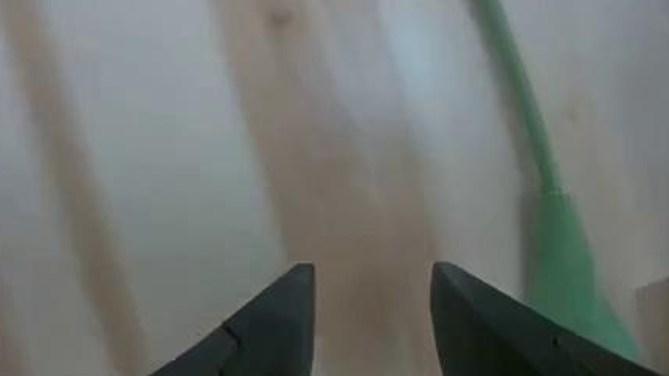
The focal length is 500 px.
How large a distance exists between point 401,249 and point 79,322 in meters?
0.077

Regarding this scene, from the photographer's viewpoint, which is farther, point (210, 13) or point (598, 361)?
point (210, 13)

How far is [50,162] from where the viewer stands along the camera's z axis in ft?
0.360

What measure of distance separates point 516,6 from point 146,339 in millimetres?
124

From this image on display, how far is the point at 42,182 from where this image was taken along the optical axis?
0.109 metres

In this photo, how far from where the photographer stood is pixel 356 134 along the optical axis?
125mm

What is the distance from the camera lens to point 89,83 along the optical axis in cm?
11.1

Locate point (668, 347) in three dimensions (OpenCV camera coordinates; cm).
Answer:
(9.6, 4.6, 14.5)

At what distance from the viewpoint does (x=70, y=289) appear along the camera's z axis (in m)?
0.111

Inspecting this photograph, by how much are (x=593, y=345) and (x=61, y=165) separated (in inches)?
4.25

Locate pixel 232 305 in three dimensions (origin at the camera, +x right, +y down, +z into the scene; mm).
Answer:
(-24, 28, 119)

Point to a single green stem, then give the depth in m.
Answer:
(525, 101), 0.134 m

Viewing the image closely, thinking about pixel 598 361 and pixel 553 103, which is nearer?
pixel 598 361

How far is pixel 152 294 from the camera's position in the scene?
0.115 m

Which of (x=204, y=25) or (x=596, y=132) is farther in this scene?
(x=596, y=132)

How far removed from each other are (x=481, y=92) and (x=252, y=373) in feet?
0.321

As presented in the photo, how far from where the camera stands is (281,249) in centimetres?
12.1

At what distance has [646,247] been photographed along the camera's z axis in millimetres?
143
